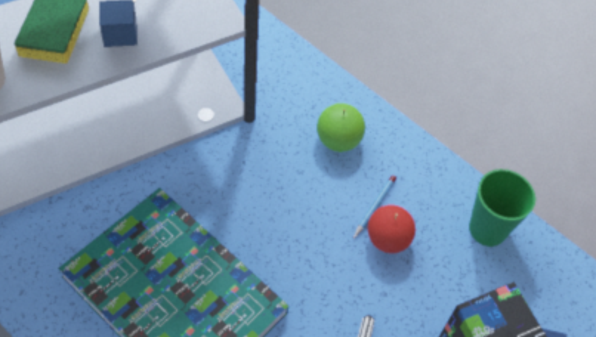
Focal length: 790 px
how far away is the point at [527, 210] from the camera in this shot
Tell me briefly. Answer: 101.8cm, roughly.
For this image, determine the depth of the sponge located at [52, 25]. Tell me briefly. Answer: It's about 94.6cm away.
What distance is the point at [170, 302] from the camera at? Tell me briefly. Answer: Somewhere near 98.5cm.
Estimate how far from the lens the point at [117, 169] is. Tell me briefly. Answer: About 110.5cm from the camera.
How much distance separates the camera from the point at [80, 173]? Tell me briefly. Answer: Looks like 108.5cm.
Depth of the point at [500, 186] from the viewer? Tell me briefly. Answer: The depth is 105.4cm.
